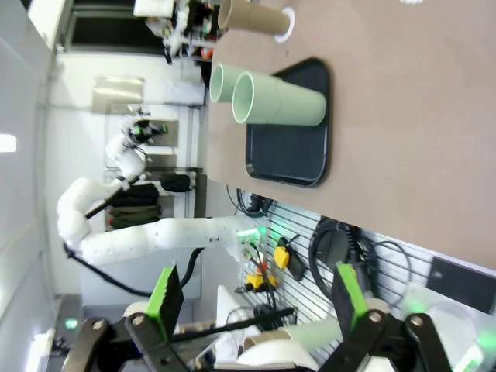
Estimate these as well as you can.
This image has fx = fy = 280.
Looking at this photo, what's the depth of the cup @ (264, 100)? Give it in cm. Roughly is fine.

43 cm

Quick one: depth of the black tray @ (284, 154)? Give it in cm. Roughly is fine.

63 cm

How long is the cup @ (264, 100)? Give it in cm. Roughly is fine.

17 cm

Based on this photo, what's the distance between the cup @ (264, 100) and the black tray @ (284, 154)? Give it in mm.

219 mm

